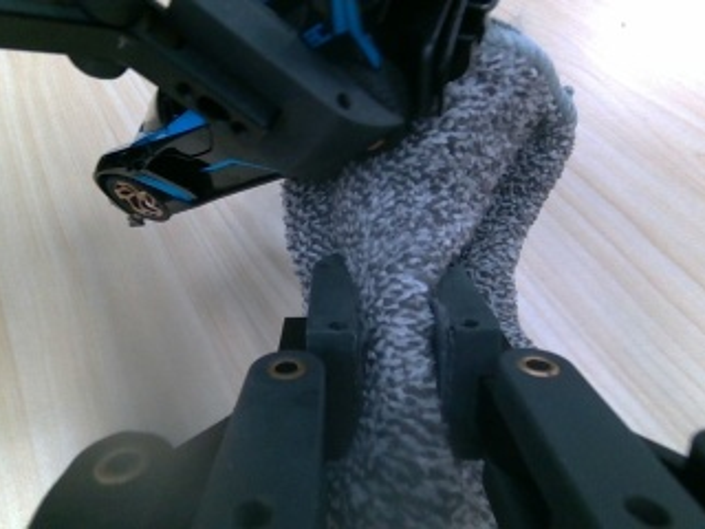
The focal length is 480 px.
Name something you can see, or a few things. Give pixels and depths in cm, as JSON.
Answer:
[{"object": "grey sock", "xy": [448, 210], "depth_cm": 8.7}]

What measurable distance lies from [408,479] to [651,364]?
145 mm

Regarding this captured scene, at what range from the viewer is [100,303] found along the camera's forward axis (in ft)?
0.73

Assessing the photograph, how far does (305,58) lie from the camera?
2.98 inches

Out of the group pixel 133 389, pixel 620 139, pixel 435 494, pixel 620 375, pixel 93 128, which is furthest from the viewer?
pixel 93 128

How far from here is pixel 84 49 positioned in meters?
0.07

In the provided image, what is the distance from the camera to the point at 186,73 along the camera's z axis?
0.244 ft

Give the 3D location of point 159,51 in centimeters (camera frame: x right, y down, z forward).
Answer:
(-2.9, -3.2, 7.2)

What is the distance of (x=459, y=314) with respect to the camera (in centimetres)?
7.8

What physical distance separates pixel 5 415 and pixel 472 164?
0.22 meters

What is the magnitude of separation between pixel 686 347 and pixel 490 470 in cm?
15.2

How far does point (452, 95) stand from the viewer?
0.287 feet

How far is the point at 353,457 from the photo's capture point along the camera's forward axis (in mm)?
76

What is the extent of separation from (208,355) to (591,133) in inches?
8.22

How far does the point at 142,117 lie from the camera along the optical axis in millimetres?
285

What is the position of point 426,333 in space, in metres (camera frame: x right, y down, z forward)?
(0.013, 0.012, 0.082)

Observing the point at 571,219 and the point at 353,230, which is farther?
the point at 571,219

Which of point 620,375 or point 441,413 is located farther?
point 620,375
